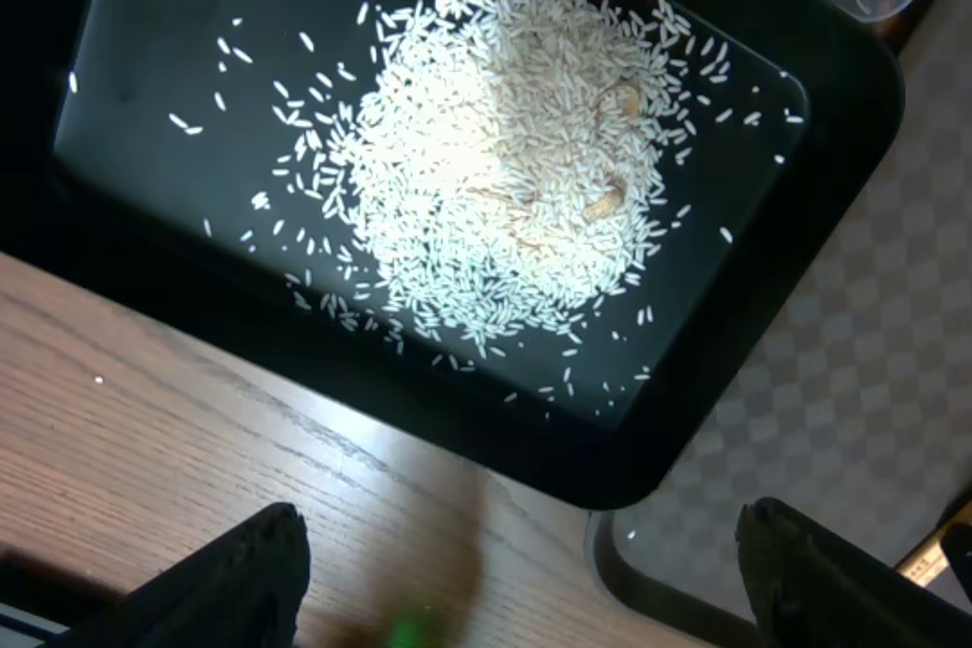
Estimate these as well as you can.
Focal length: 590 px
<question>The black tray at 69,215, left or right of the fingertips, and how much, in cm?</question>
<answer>That's 17.1 cm to the left.</answer>
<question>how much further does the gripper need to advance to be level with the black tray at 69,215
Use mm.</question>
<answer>Roughly 145 mm ahead of the tips.</answer>
